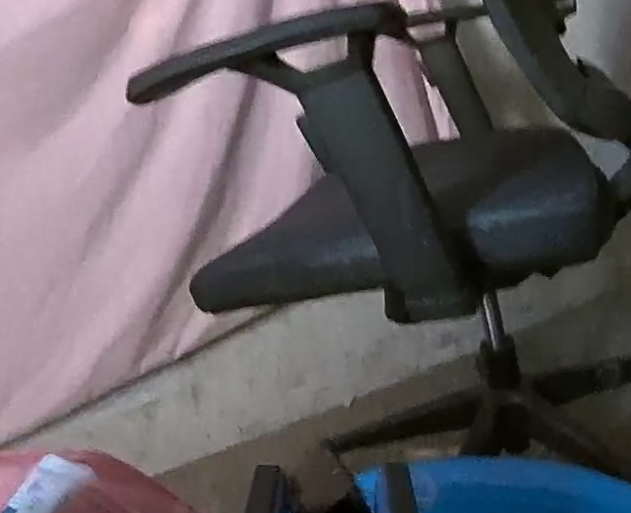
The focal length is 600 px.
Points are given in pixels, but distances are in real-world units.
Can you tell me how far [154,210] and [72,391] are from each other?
15.79 inches

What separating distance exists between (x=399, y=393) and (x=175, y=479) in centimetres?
51.0

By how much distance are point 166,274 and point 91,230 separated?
0.165m

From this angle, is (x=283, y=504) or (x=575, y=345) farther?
(x=575, y=345)

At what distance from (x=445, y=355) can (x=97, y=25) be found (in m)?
0.975

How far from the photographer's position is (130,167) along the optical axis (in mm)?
1039

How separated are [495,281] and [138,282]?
29.29 inches

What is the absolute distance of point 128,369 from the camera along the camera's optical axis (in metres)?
1.111

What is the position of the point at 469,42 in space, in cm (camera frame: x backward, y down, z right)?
(-106.1, -41.2, 28.7)

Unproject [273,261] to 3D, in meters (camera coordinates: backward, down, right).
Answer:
(-0.569, 0.005, -0.040)

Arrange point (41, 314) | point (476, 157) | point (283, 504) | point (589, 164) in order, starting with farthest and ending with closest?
point (41, 314) > point (476, 157) > point (589, 164) > point (283, 504)

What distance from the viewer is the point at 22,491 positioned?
30.9cm

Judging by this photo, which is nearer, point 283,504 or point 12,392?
point 283,504

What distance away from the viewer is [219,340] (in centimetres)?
117.5

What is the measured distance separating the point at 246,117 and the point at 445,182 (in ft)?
1.768

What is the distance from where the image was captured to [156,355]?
111.9 cm

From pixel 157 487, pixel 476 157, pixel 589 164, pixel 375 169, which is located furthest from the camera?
pixel 476 157

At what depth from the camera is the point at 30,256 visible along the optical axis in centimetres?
103.6

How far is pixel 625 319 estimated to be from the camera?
1.152m

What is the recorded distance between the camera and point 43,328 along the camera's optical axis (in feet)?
3.500

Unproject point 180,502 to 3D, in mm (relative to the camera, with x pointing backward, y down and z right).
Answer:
(-397, 175, -98)

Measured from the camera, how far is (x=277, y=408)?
1234 mm

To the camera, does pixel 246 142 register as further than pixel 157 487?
Yes
